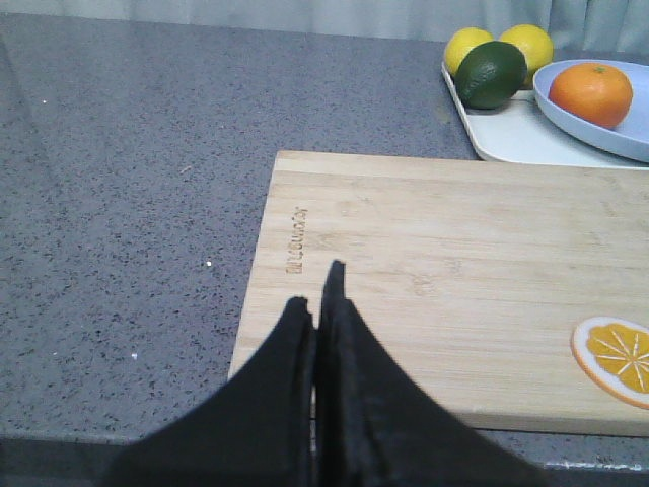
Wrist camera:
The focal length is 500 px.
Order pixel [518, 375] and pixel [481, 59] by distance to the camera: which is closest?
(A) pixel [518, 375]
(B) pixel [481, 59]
(A)
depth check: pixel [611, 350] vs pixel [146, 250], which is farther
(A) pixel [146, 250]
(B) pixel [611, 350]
(A)
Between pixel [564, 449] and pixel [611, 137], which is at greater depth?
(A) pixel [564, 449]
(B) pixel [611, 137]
(B)
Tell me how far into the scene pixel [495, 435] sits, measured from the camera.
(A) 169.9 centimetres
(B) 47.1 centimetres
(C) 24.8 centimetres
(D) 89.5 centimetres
(C)
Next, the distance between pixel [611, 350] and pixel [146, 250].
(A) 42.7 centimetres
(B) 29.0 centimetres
(B)
